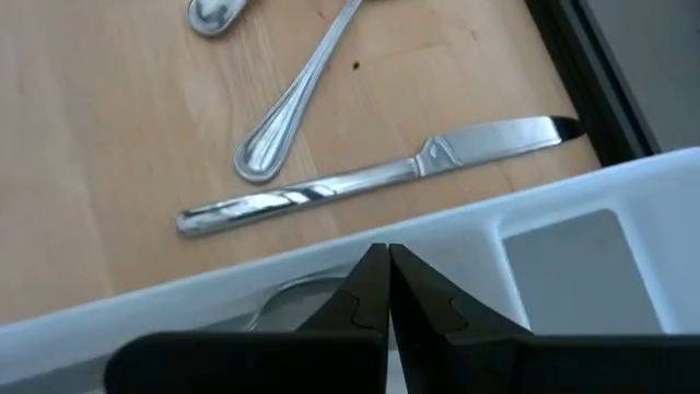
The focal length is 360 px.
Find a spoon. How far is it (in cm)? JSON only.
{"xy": [212, 18], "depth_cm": 16.9}
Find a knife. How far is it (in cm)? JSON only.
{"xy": [485, 142], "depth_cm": 18.6}
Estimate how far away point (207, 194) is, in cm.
15.3
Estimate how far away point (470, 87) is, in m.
0.195
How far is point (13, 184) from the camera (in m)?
0.137
